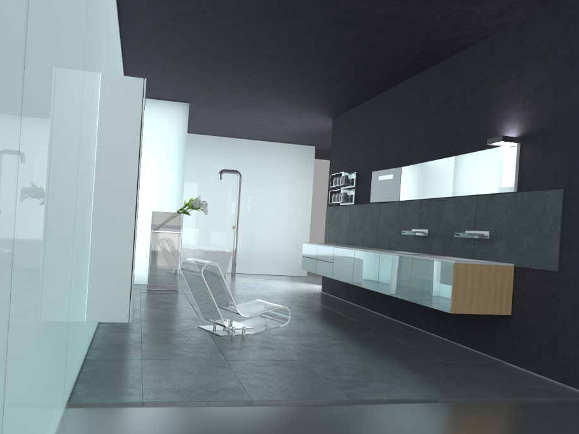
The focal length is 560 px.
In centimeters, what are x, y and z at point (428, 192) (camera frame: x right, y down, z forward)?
(196, -34, 801)

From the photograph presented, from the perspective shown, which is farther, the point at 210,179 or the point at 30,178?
the point at 210,179

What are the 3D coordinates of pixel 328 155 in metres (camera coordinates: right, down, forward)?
(1.26, -1.97, 18.15)

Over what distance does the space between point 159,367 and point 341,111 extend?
7835mm

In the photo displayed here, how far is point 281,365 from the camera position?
5.31m

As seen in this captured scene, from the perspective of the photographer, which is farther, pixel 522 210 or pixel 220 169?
pixel 220 169

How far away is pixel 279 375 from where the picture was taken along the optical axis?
493cm

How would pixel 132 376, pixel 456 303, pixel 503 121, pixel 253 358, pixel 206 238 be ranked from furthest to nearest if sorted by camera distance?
pixel 206 238, pixel 503 121, pixel 456 303, pixel 253 358, pixel 132 376

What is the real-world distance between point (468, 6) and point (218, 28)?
3016mm

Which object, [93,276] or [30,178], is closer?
[30,178]

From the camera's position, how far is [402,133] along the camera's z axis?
9.03 metres

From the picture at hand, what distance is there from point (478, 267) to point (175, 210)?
277 inches

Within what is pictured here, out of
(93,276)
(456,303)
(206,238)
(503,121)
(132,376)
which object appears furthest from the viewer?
(206,238)

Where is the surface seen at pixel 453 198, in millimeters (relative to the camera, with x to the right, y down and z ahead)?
(2135, -238, 7397)

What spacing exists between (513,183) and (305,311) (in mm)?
4104

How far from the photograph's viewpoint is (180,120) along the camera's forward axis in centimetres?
1157

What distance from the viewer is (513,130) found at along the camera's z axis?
20.8 feet

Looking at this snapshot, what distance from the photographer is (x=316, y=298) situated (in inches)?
434

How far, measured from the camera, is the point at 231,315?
8.17 meters

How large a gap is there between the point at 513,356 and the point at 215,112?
8.44 metres

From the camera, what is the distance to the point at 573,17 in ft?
18.4

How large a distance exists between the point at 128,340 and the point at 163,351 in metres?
0.62

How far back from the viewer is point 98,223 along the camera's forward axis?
4.99 metres
